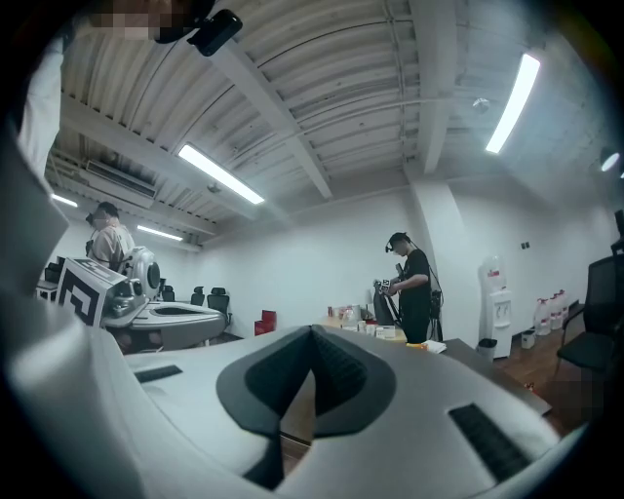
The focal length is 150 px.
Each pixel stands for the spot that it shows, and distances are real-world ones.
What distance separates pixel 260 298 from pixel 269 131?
8.566ft

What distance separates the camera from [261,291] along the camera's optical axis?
2573mm

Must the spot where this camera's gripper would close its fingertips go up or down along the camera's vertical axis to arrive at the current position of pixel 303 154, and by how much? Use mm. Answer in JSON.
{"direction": "up", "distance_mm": 1086}

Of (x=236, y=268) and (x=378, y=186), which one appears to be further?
(x=236, y=268)

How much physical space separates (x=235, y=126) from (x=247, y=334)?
336.6 centimetres

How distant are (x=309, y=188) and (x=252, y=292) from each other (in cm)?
224.8

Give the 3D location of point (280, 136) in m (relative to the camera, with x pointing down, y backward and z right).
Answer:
(-1.104, -1.238, -0.315)

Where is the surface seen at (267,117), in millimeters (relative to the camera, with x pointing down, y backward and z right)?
(-1162, -1019, -394)

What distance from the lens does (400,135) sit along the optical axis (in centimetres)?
140.9

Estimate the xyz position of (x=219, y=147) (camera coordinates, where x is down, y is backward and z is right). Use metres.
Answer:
(-1.270, -1.462, -1.168)

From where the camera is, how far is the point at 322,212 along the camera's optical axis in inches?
95.06

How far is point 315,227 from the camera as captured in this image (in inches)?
94.75

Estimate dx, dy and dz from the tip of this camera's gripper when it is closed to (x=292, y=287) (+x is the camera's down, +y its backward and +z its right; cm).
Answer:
(59.8, -223.9, -30.4)

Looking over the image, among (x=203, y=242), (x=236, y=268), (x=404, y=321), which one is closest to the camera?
(x=404, y=321)

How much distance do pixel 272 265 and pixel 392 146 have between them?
2661 mm

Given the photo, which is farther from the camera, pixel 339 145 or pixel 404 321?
pixel 339 145

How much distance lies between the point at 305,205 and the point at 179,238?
10.904 ft

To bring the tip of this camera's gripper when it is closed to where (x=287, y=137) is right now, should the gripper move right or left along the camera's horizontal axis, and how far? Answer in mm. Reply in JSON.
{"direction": "left", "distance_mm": 219}

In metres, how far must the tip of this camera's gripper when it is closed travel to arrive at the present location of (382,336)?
1.144

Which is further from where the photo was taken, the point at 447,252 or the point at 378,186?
the point at 378,186

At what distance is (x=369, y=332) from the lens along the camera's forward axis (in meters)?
0.966

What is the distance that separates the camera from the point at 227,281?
119.02 inches

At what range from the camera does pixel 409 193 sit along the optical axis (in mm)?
1876

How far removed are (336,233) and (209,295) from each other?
2.962 metres

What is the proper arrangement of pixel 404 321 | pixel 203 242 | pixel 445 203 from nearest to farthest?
pixel 404 321, pixel 445 203, pixel 203 242

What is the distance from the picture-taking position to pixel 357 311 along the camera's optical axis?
1.433 metres

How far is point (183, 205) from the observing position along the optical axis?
2540 mm
